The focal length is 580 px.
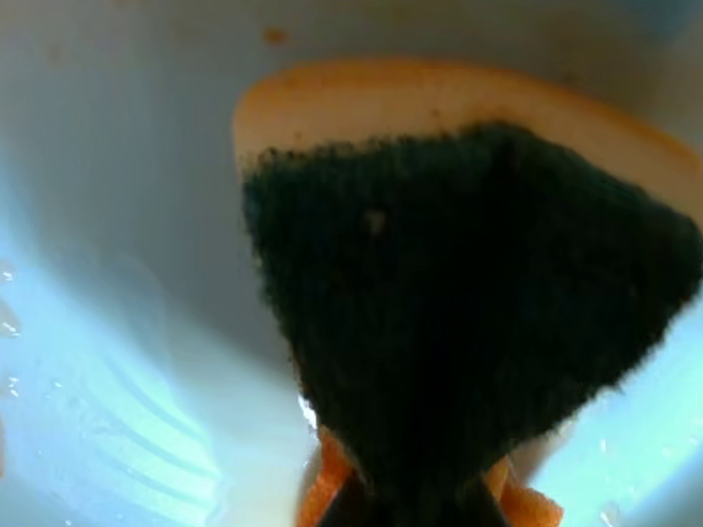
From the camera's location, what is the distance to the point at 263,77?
0.274 feet

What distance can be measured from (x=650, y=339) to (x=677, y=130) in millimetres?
36

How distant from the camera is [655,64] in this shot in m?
0.078

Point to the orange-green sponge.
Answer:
(458,259)

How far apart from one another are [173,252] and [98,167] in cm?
1.6

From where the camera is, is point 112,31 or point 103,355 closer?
point 112,31

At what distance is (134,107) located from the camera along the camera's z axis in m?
0.086

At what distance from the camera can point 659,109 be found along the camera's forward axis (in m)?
0.081

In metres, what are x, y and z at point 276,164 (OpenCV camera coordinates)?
(-0.011, -0.014, 0.085)

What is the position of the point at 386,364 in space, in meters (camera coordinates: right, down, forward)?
(0.005, 0.014, 0.080)

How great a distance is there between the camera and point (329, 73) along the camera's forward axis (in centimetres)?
8.3

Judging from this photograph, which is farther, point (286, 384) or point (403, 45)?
point (286, 384)

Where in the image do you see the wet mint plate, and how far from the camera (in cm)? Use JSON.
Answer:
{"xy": [50, 204], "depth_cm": 9.2}

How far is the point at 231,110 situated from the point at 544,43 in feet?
0.150

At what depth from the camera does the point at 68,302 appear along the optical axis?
9.9cm

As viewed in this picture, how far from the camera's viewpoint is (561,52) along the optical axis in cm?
8.0

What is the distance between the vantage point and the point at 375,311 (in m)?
0.082

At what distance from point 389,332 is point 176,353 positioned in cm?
4.2
